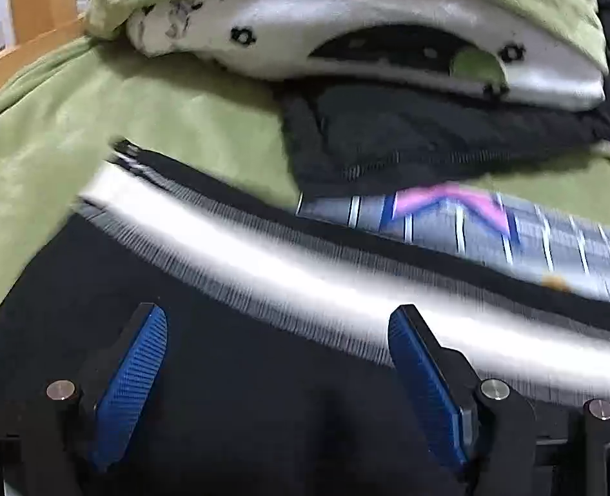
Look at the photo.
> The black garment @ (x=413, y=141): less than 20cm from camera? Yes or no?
No
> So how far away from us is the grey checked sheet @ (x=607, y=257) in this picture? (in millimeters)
It's roughly 285mm from the lens.
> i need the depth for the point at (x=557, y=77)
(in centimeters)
I'd estimate 30cm.
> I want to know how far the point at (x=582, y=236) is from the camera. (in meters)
It's 0.30m away.
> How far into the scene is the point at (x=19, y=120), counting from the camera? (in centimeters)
The point at (x=19, y=120) sits about 31cm away.
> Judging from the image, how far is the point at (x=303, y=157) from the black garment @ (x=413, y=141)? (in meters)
I get 0.09m.
